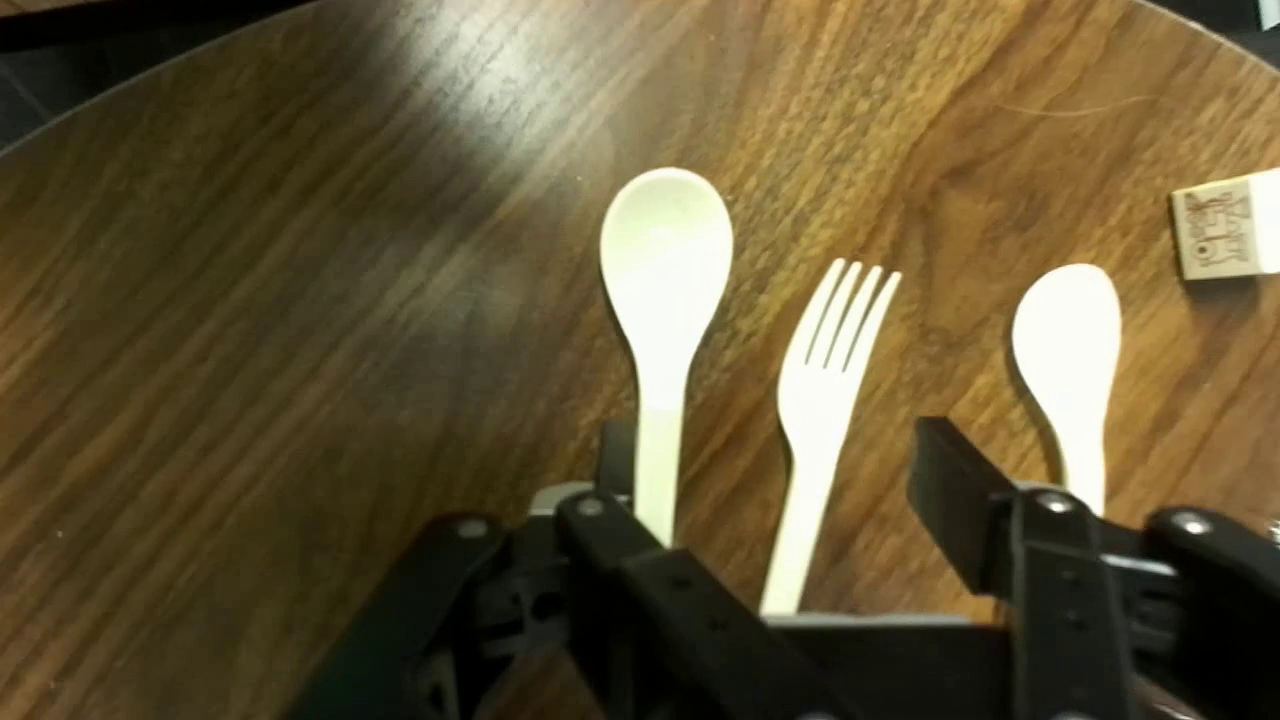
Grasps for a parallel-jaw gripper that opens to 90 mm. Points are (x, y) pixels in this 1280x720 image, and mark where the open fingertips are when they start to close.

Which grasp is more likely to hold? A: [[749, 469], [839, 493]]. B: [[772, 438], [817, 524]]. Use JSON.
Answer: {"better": "A", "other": "slips"}

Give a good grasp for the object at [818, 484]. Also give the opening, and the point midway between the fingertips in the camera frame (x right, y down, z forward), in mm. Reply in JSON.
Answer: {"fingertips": [[726, 430], [866, 478]], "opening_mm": 48, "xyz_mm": [46, 27, 221]}

